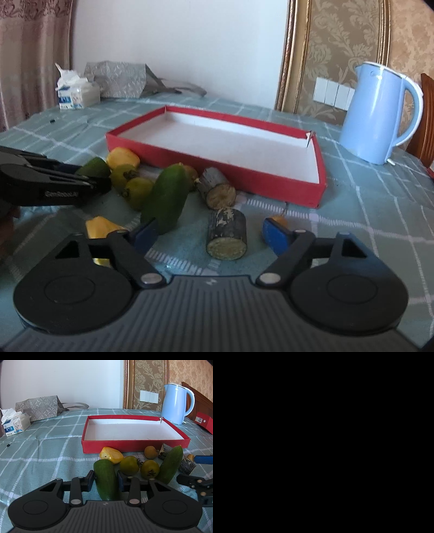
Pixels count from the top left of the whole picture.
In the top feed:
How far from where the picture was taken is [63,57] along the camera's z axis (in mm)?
881

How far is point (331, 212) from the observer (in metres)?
0.22

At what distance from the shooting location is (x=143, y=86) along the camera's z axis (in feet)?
1.92

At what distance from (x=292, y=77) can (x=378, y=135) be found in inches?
14.97

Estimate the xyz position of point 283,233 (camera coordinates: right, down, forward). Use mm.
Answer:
(39, 33, 99)

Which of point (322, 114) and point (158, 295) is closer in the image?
point (158, 295)

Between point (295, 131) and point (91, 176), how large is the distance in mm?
350

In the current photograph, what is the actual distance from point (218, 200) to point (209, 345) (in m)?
0.18

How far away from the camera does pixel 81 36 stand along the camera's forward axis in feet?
2.78

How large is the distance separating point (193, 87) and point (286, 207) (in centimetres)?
57.2

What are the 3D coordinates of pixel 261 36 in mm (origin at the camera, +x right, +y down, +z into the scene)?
(202, -536, 651)

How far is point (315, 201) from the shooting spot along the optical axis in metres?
0.21

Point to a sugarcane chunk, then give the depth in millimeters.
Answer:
[227,234], 148 millimeters

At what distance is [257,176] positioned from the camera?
22.1cm

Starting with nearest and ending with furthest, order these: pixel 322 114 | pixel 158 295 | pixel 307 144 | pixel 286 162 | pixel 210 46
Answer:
pixel 158 295
pixel 286 162
pixel 307 144
pixel 322 114
pixel 210 46

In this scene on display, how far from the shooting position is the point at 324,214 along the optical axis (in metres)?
0.22

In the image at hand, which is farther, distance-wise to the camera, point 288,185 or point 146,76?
point 146,76

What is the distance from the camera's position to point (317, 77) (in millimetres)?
587
